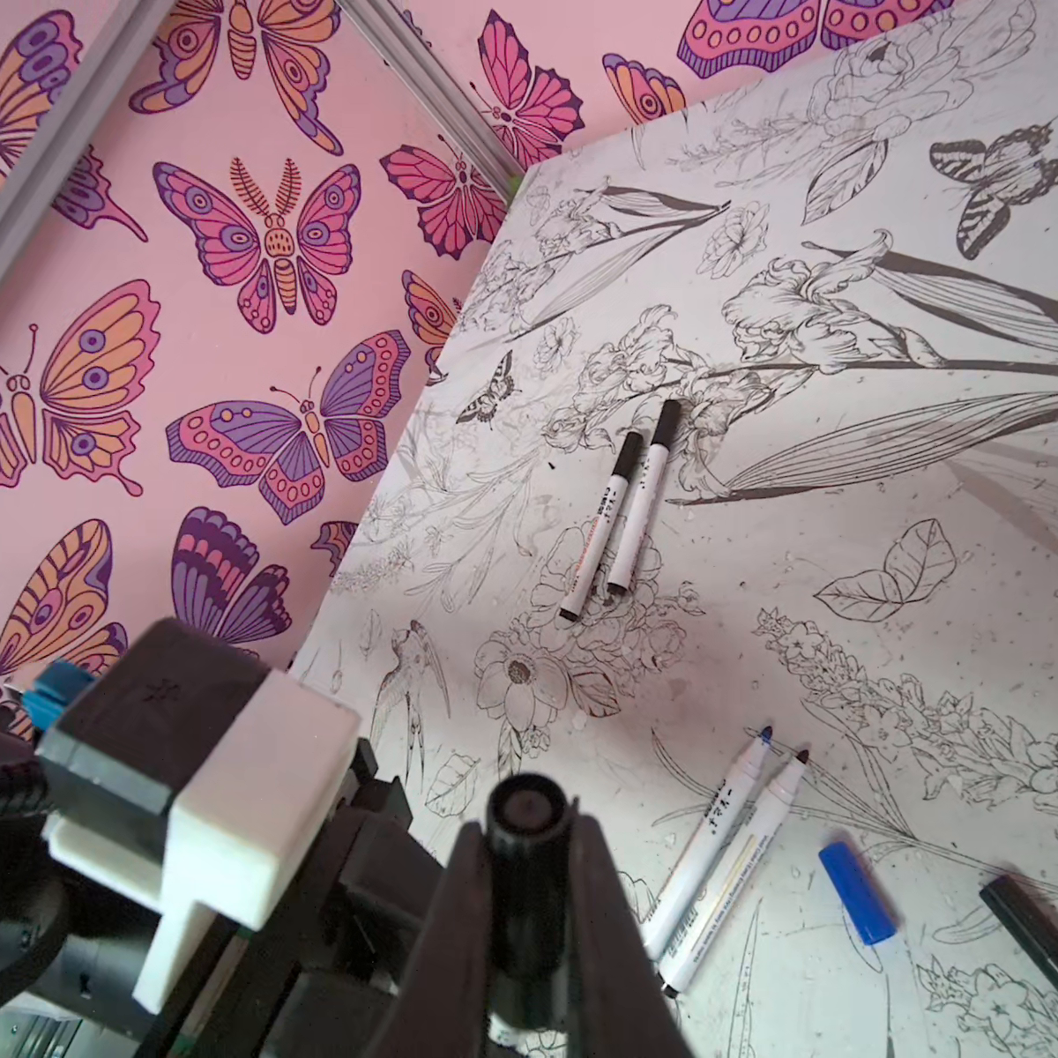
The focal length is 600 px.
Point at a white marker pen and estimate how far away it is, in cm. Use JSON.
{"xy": [571, 607], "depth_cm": 41.2}
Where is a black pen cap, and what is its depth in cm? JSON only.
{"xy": [630, 443], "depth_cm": 43.7}
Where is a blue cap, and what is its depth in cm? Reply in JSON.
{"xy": [860, 897], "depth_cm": 24.7}
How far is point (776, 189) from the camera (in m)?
0.46
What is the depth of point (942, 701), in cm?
26.3
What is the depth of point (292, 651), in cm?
74.5
